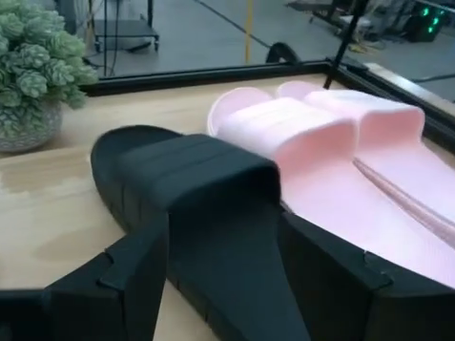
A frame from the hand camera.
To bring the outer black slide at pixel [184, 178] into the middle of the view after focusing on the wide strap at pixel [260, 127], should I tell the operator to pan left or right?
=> left
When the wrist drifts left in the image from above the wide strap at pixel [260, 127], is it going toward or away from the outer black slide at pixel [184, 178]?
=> toward
